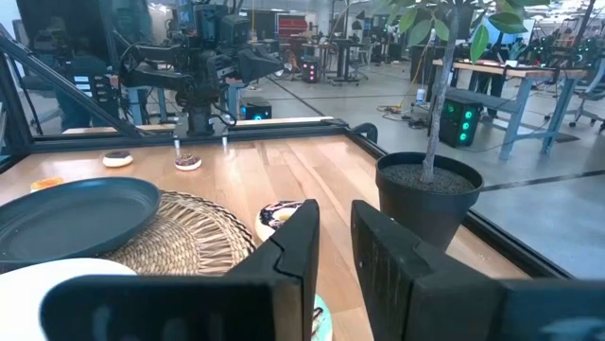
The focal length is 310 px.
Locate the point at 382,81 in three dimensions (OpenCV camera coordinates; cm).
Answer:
(115.4, -124.8, 438.9)

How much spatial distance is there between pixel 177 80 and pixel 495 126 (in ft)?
10.234

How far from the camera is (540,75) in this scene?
7.352ft

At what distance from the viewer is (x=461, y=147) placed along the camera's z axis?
2834mm

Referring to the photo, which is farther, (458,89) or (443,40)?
(458,89)

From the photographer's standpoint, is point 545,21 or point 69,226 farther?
point 545,21

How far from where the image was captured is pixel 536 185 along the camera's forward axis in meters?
2.178

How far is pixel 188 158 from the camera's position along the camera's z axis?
0.610 meters

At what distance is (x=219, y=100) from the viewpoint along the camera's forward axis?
71.8 centimetres

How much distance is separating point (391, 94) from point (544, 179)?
7.263 feet

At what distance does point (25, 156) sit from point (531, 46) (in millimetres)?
3464

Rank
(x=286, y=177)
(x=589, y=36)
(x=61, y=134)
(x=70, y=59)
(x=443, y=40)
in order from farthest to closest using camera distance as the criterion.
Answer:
(x=589, y=36)
(x=70, y=59)
(x=61, y=134)
(x=286, y=177)
(x=443, y=40)

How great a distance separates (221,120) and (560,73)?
9.259ft

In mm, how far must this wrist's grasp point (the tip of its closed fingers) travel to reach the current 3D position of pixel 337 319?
211

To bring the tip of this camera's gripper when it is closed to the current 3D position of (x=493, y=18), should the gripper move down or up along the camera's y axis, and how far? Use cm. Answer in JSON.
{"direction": "up", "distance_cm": 14.9}

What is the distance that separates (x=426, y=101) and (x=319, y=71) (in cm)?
150.0

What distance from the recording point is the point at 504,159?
8.440 ft

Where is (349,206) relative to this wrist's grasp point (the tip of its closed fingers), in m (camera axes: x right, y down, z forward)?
(0.062, 0.038, 0.364)

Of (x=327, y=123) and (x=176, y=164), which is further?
(x=327, y=123)

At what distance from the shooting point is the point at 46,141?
2.147ft

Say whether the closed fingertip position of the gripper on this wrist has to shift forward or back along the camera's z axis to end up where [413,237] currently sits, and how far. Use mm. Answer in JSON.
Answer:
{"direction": "back", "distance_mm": 31}

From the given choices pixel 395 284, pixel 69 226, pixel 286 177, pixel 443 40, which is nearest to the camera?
pixel 395 284

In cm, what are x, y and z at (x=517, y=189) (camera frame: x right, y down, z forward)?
(148.7, 14.4, 209.4)

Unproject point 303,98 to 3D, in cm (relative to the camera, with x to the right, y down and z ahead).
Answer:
(2.5, -89.3, 391.6)

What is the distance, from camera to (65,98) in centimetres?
63.1

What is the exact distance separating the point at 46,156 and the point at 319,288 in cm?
64.3

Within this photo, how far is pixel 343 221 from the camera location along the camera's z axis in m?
0.434
